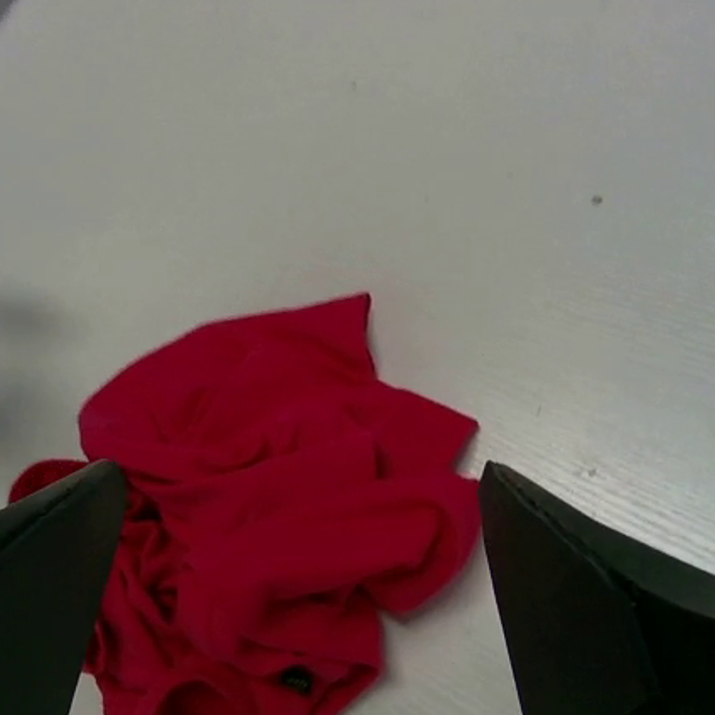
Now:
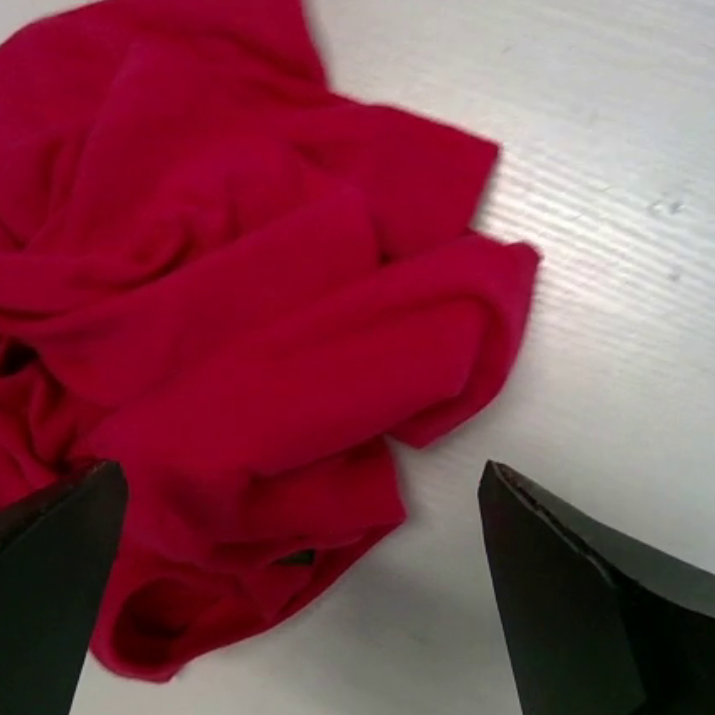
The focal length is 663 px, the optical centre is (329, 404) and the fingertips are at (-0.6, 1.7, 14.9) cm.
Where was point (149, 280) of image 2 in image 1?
[237, 468]
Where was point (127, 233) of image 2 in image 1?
[230, 441]
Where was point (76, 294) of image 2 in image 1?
[192, 471]
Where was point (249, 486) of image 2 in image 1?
[270, 601]
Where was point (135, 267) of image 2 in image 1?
[230, 459]
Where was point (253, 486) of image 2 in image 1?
[273, 604]
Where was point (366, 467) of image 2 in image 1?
[357, 621]
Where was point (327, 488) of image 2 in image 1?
[324, 624]
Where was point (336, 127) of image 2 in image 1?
[372, 398]
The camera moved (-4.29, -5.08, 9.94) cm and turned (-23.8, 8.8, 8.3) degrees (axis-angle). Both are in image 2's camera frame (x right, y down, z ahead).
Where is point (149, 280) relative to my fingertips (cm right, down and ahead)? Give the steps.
Match in image 1: (237, 468)
Lens distortion: small
Without the rotation = (237, 468) rotated by (23.8, -8.8, -8.3) degrees = (112, 205)
Parallax in y = 205 − 280 = -75 px
Pixels from centre = 205 − 404 = -199 px
Depth = (focal length × move down − pixels from centre × move ahead) / parallax = (663 × (-5.08) − (-199) × 9.94) / (-75) = (-3368.04 − (-1978.06)) / (-75) = -1389.98 / (-75) = 18.5 cm
Right of the camera = (x − centre x) × depth / focal length = (149 − 329) × 18.5 / 663 = -5.0 cm
Down from the camera = (y − centre y) × depth / focal length = (280 − 404) × 18.5 / 663 = -3.5 cm
From the fingertips = (right, down, depth) − fingertips = (-5.0, -3.5, 18.5) − (-0.6, 1.7, 14.9) = (-4.4, -5.2, 3.6) cm
If I closed now, would that point be between the fingertips? no
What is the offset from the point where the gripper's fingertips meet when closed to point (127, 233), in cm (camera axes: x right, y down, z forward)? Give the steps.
Match in image 1: (230, 441)
Lens distortion: small
Without the rotation = (230, 441) rotated by (23.8, -8.8, -8.3) degrees = (97, 175)
Parallax in y = 175 − 233 = -58 px
Pixels from centre = 175 − 404 = -229 px
Depth = (focal length × move down − pixels from centre × move ahead) / parallax = (663 × (-5.08) − (-229) × 9.94) / (-58) = (-3368.04 − (-2276.26)) / (-58) = -1091.78 / (-58) = 18.8 cm
Right of the camera = (x − centre x) × depth / focal length = (127 − 329) × 18.8 / 663 = -5.7 cm
Down from the camera = (y − centre y) × depth / focal length = (233 − 404) × 18.8 / 663 = -4.8 cm
From the fingertips = (right, down, depth) − fingertips = (-5.7, -4.8, 18.8) − (-0.6, 1.7, 14.9) = (-5.1, -6.5, 3.9) cm
If I closed now, would that point be between the fingertips? no
